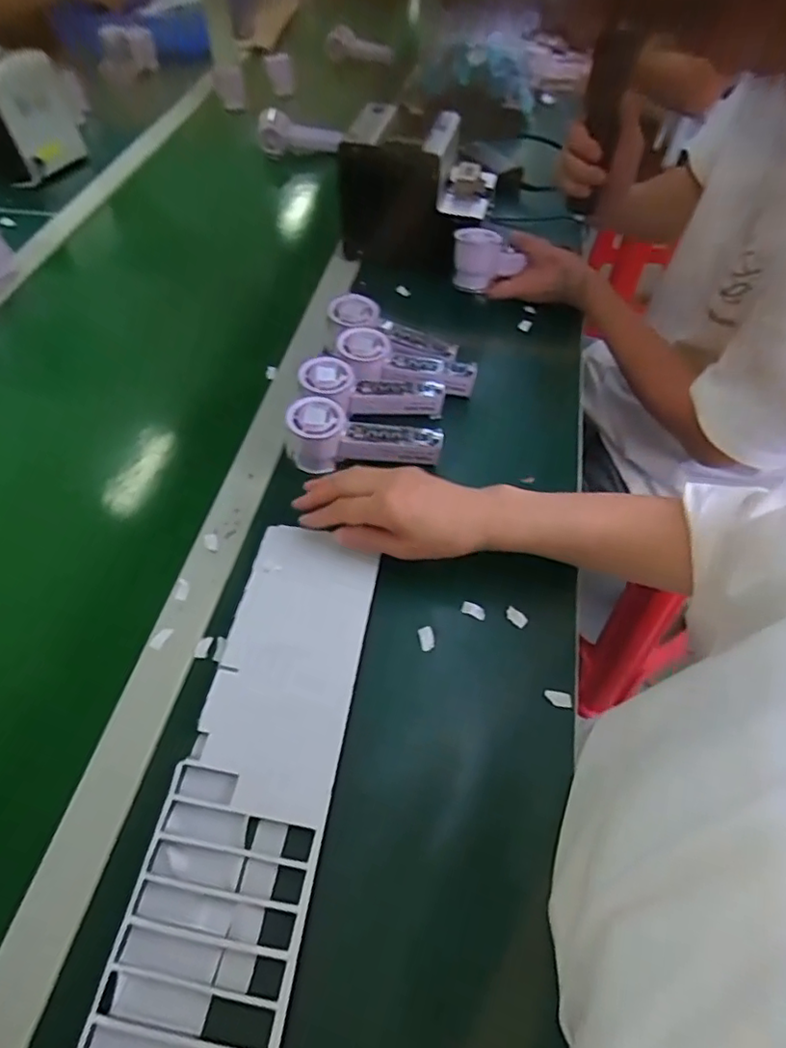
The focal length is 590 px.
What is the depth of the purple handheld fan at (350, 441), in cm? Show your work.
Opposite edges: (285, 435), (443, 435)
Real size: about 15.4 cm
Size in the image = 443 - 285 = 158 px
Distance from the camera = focal length * real size / size in the image = 590 * 15.4 / 158 = 57.5 cm
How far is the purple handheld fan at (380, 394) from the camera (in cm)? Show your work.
Opposite edges: (297, 374), (442, 412)
Real size: about 15.5 cm
Size in the image = sqrt((442 - 297)^2 + (412 - 374)^2) = 150 px
Distance from the camera = focal length * real size / size in the image = 590 * 15.5 / 150 = 61.0 cm
